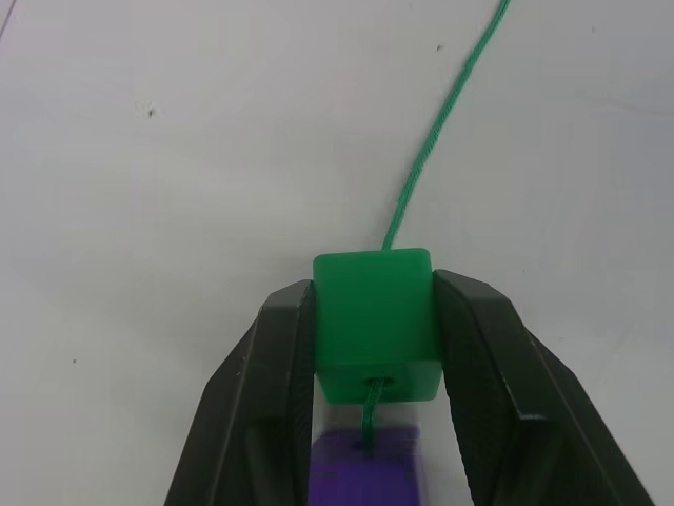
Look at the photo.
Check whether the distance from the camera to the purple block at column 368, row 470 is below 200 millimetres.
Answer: Yes.
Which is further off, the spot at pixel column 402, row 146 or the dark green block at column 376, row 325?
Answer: The spot at pixel column 402, row 146.
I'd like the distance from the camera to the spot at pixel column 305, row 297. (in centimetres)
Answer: ~8.2 centimetres.
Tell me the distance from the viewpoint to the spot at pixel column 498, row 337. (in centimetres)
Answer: ~6.7 centimetres.
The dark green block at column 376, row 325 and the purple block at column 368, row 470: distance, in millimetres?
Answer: ~36 millimetres.
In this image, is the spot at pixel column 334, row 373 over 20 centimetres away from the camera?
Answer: No.
